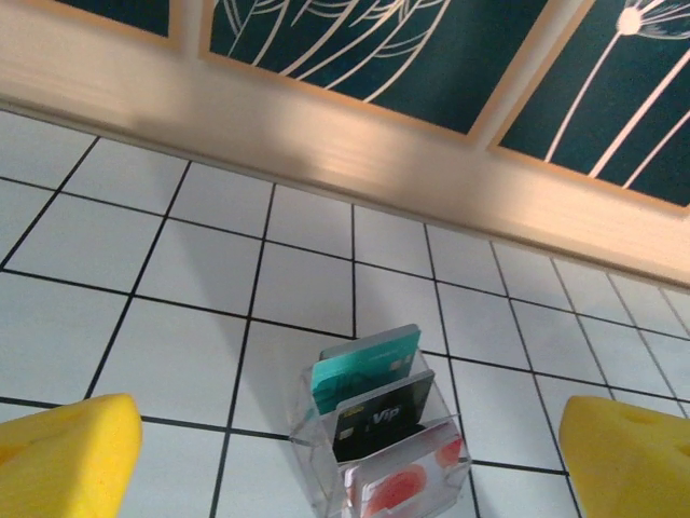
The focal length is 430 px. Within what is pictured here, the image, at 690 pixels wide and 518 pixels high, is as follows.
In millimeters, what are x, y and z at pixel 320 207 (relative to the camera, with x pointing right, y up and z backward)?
(-27, 64, -512)

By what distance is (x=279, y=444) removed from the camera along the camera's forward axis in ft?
1.037

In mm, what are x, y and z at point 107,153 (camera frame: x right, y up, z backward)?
(-254, 116, -456)

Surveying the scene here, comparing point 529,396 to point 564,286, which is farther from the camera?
point 564,286

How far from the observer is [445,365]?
415 millimetres

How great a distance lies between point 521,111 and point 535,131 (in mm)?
35

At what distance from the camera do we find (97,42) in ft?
1.433

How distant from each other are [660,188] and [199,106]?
0.602m

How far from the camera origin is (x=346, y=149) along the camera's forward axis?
0.526 metres

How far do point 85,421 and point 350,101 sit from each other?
0.462m

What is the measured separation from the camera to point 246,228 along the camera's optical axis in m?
0.450

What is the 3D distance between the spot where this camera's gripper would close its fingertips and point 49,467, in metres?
0.055

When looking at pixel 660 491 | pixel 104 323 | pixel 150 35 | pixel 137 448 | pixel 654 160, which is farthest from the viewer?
pixel 654 160

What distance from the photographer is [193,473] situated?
285mm

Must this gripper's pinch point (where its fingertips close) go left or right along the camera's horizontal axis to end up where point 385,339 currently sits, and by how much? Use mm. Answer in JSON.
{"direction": "right", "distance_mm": 29}

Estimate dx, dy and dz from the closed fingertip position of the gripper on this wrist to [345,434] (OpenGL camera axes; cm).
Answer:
(0.0, -8.4, -19.8)

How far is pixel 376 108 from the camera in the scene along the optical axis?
49.0 centimetres

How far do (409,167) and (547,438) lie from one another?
0.339m

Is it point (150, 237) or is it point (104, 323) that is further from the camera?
point (150, 237)

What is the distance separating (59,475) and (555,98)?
1.802 feet

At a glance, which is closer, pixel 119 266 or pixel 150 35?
pixel 119 266

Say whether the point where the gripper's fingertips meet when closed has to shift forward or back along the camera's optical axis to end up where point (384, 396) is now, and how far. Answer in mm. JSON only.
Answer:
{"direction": "forward", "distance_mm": 202}

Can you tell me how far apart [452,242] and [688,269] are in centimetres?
43.5

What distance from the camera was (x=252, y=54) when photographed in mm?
447

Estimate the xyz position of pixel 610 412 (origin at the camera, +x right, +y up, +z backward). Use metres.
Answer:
(0.051, -0.029, -0.080)

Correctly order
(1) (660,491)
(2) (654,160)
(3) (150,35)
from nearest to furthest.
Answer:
1. (1) (660,491)
2. (3) (150,35)
3. (2) (654,160)

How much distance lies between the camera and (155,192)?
442 millimetres
